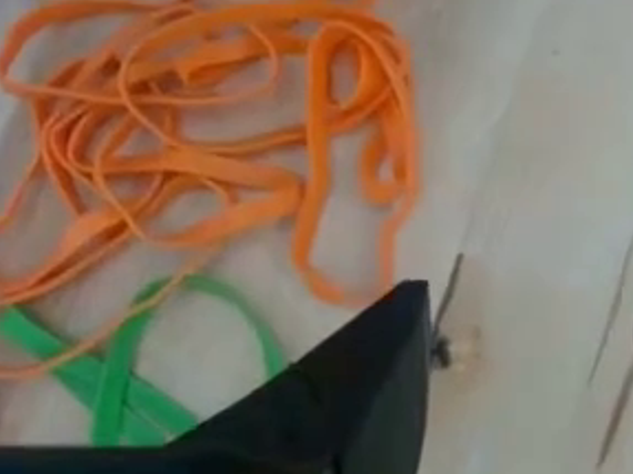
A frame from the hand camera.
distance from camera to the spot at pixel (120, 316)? 197 millimeters
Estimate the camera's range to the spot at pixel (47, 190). 206 millimeters
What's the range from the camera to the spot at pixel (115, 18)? 211 millimeters
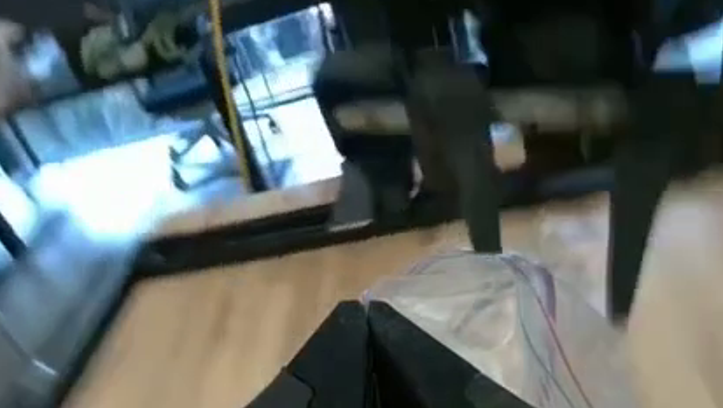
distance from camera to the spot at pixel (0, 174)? 3532 millimeters
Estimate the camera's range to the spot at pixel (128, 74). 1912 millimeters
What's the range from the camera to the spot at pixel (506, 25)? 214 millimeters
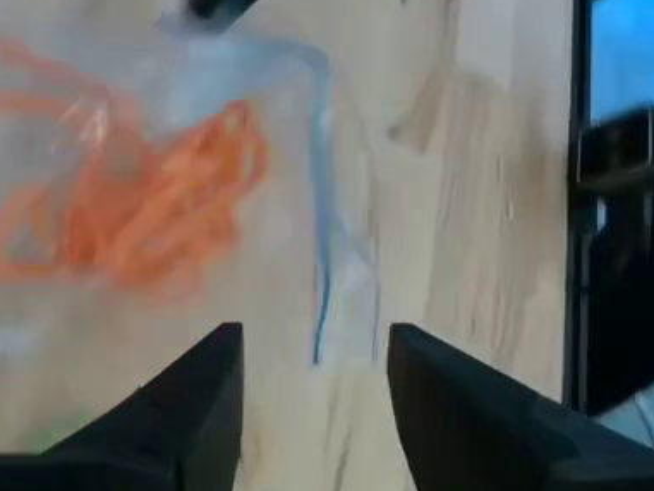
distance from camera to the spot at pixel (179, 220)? 235 millimeters
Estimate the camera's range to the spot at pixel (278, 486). 230 millimeters
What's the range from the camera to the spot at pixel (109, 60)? 236 millimeters
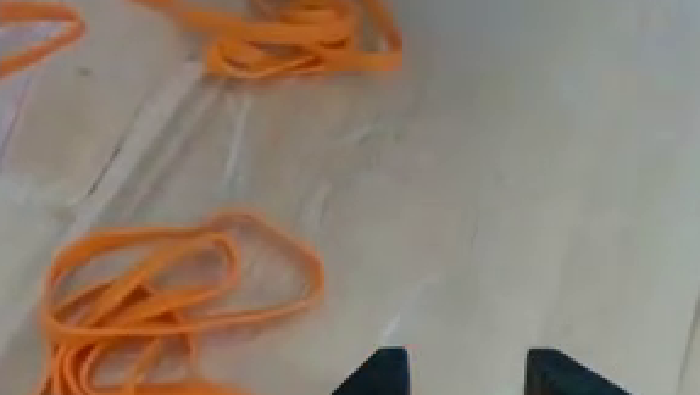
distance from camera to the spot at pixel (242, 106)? 243 millimeters
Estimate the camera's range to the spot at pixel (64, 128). 227 millimeters
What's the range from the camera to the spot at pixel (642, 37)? 291 millimeters
